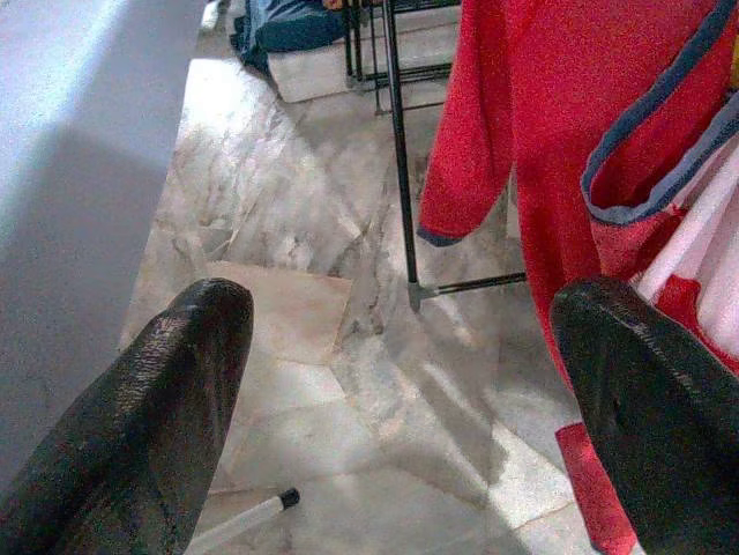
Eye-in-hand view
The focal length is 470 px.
### How far off is the surface at [482, 72] from whoever took this picture?
1: 6.6 in
2: 14.4 in
3: 3.1 in
2: 14.4 in

### Range to the surface at [498, 486]?
1: 26.7 in
2: 18.3 in
1: 26.7 in

### I'd like the distance from the camera to the surface at [555, 525].
1: 15.9 in
2: 25.3 in
2: 25.3 in

### So how far away from us is the surface at [337, 500] in this picture?
1: 10.0 in
2: 44.8 in
3: 16.5 in
4: 27.2 in
4: 27.2 in

### Depth reading at the surface at [420, 493]?
1: 27.0 in
2: 2.6 in
3: 5.7 in
4: 12.4 in
1: 27.0 in

